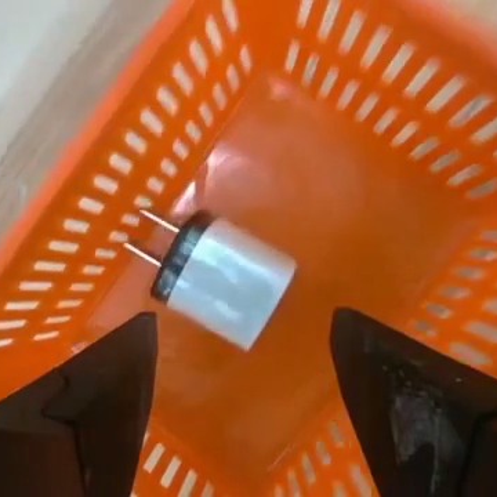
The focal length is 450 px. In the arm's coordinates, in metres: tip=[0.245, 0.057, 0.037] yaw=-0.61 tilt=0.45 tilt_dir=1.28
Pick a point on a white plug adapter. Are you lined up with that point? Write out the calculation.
White plug adapter: pixel (227, 276)
Going straight down, the gripper lands at: (254, 324)
Offset right in the image ≈ -0.008 m
Offset up in the image ≈ 0.014 m
Image right, in the arm's axes = (cos(yaw), sin(yaw)) = (cos(-0.61), sin(-0.61)) = (0.820, -0.573)
Image up, in the arm's axes = (-sin(yaw), cos(yaw)) = (0.573, 0.820)
Move = offset right × image right + offset up × image up = -0.008 × (0.820, -0.573) + 0.014 × (0.573, 0.820) = (0.001, 0.016) m
New position = tip + move = (0.245, 0.057) + (0.001, 0.016) = (0.246, 0.073) m
Length of the move = √(0.001² + 0.016²) = 0.016 m
Lined up (within 0.02 m)? 0.016 < 0.02, so yes
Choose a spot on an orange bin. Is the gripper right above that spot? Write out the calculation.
Orange bin: pixel (392, 207)
Going straight down, the gripper lands at: (254, 324)
Offset right in the image ≈ 0.045 m
Offset up in the image ≈ 0.038 m
Image right, in the arm's axes = (cos(yaw), sin(yaw)) = (cos(-0.61), sin(-0.61)) = (0.820, -0.573)
Image up, in the arm's axes = (-sin(yaw), cos(yaw)) = (0.573, 0.820)
Move = offset right × image right + offset up × image up = 0.045 × (0.820, -0.573) + 0.038 × (0.573, 0.820) = (0.059, 0.005) m
New position = tip + move = (0.245, 0.057) + (0.059, 0.005) = (0.304, 0.062) m
Length of the move = √(0.059² + 0.005²) = 0.059 m
Lined up (within 0.02 m)? 0.059 ≥ 0.02, so no
